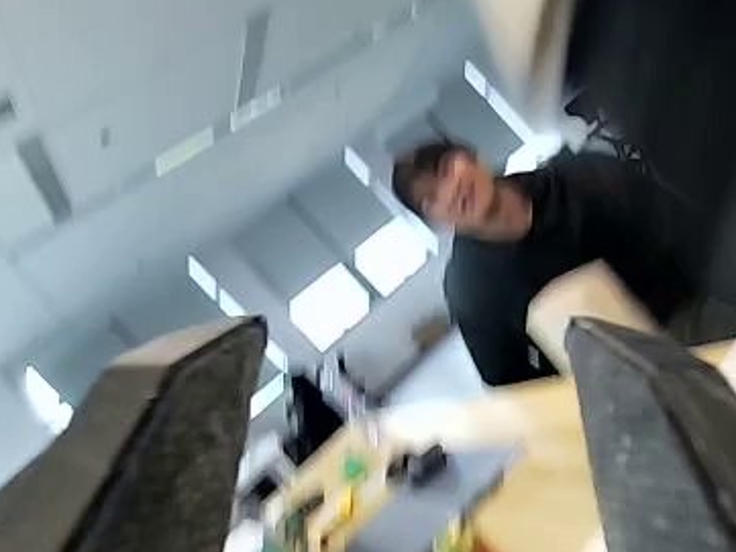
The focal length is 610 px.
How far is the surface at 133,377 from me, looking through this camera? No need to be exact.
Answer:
About 3 inches.
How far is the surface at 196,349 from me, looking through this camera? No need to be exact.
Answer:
About 3 inches.
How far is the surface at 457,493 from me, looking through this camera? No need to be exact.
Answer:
About 35 inches.
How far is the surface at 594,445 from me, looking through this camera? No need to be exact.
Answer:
About 3 inches.
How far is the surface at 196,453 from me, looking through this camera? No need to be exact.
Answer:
About 3 inches.
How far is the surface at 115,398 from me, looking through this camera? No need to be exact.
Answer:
About 3 inches.
